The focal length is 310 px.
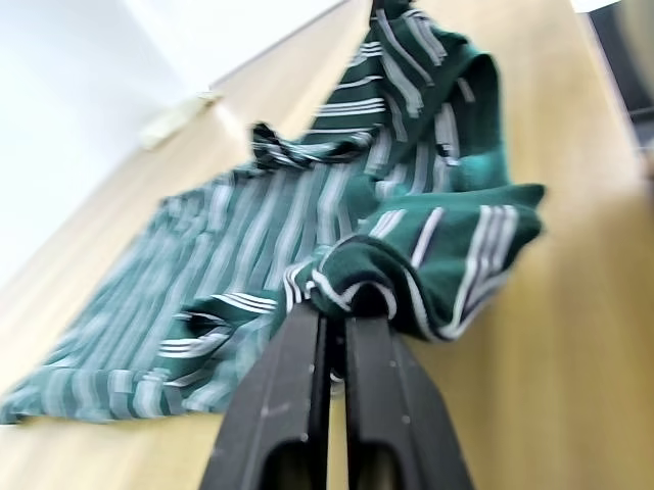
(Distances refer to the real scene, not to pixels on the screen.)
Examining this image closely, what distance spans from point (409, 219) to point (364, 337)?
0.206 ft

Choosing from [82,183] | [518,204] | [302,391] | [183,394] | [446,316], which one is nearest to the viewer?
[302,391]

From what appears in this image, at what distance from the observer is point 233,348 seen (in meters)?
0.199

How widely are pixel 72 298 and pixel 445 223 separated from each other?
19.01 inches

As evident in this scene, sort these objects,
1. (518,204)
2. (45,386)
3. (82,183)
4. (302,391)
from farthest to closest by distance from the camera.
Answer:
(82,183) > (45,386) > (518,204) > (302,391)

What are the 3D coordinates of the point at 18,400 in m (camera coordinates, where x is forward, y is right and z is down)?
(0.276, -0.284, 0.124)

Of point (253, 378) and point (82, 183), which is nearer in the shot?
point (253, 378)

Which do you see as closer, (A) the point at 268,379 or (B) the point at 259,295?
(A) the point at 268,379

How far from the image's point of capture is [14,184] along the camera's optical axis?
2.040 feet

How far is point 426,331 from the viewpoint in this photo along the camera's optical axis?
8.6cm

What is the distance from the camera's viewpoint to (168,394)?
0.201 meters

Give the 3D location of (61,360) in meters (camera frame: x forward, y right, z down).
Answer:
(0.297, -0.260, 0.093)

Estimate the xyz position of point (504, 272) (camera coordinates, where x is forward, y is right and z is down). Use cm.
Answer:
(10.4, 5.8, 0.2)

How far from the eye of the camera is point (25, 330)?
0.415 m

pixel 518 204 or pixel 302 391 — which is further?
pixel 518 204

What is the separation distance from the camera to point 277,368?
2.56 inches

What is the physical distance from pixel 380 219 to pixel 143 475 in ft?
0.669

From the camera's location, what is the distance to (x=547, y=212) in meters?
0.164

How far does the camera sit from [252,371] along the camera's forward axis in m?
0.066

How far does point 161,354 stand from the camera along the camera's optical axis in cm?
22.2

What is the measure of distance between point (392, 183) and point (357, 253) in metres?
0.149

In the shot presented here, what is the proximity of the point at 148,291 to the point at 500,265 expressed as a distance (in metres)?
0.315

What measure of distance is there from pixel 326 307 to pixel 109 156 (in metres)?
0.933
